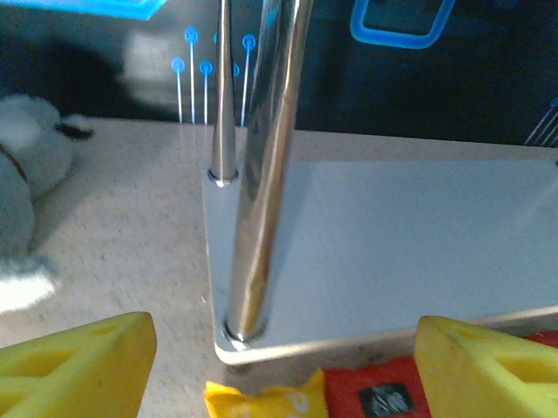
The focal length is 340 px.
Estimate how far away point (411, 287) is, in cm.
27.6
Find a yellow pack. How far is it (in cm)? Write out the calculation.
Position in the image: (305, 401)
Edge pixels: (207, 405), (323, 393)
Size in pixels = sqrt((323 - 207)^2 + (405 - 393)^2) = 117 px
Actual size: about 8.4 cm
Distance = focal length * actual size / size in pixels = 340 * 8.4 / 117 = 24.4 cm
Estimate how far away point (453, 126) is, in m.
0.575
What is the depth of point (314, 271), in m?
0.274
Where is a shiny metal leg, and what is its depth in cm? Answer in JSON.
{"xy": [270, 137], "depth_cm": 12.8}
